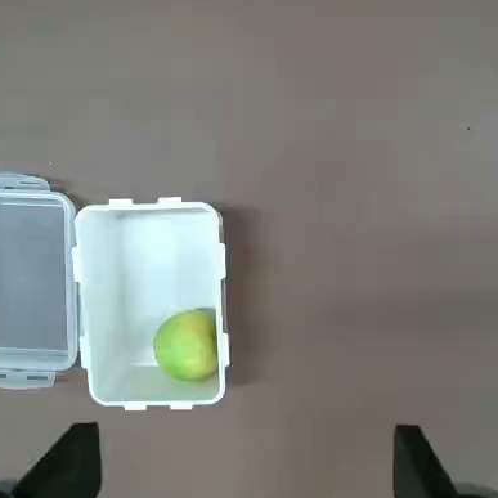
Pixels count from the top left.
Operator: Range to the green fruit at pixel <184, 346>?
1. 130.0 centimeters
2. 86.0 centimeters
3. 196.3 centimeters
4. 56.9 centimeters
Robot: 4
